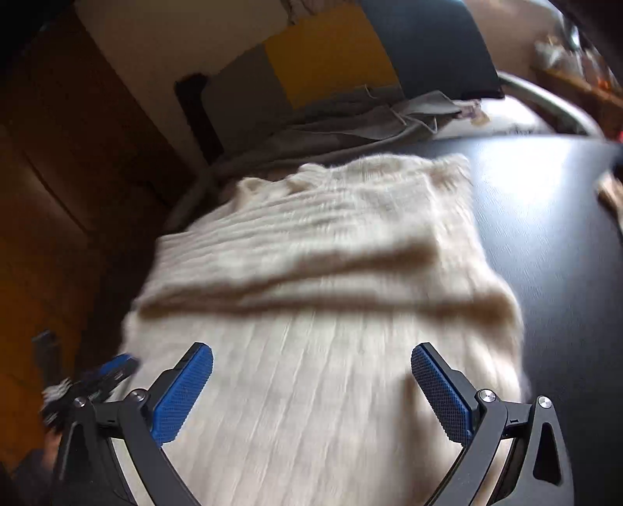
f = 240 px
1. whether the point at column 300, row 72 is farther from the viewer than the point at column 229, row 217
Yes
2. How far does the point at column 141, row 306 lie from the point of view of this shot?
316 millimeters
3. Check which of the point at column 225, row 461 and the point at column 437, row 389 is farther from the camera.
The point at column 225, row 461
